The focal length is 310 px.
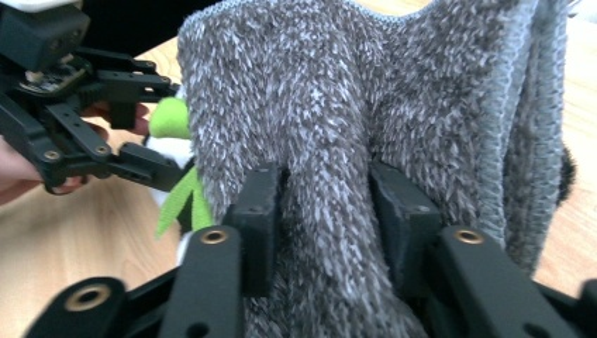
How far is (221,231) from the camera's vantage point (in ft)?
0.234

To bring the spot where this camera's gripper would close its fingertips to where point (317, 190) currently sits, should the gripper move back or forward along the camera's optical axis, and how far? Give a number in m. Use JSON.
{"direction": "back", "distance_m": 0.023}

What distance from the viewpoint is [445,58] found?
9.7 centimetres

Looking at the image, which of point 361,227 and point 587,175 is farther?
point 587,175

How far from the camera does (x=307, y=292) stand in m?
0.086

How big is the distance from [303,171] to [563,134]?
0.242m

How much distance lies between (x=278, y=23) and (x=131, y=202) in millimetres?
227

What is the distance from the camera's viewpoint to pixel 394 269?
80 mm

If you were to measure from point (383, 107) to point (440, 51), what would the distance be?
0.091 ft

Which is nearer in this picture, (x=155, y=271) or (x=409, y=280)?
(x=409, y=280)

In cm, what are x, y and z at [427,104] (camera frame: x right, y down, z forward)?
(4.2, -2.1, 9.9)

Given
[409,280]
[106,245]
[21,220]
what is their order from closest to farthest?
[409,280], [106,245], [21,220]

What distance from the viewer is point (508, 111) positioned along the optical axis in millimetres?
87

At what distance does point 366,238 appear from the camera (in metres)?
0.083

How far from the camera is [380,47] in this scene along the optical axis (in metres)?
0.134

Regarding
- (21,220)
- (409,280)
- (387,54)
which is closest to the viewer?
(409,280)

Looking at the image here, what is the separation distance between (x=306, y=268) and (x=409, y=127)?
5.7cm

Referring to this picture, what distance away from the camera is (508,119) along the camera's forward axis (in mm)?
88

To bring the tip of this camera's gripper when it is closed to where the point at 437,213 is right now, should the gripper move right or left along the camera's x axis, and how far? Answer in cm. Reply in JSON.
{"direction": "right", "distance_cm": 2.5}

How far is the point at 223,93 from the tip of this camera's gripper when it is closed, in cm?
5.3

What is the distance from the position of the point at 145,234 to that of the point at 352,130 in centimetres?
22.1

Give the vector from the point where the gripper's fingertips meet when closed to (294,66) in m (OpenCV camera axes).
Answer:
(-0.010, -0.046, 0.000)

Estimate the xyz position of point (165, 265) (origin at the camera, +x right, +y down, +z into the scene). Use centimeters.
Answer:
(-10.0, 7.2, 23.1)

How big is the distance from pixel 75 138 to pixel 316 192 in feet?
0.521

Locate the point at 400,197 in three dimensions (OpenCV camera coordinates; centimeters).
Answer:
(2.7, 0.7, 8.1)

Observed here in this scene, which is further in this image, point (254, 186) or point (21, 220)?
point (21, 220)

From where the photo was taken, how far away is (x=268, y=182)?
8.9 cm
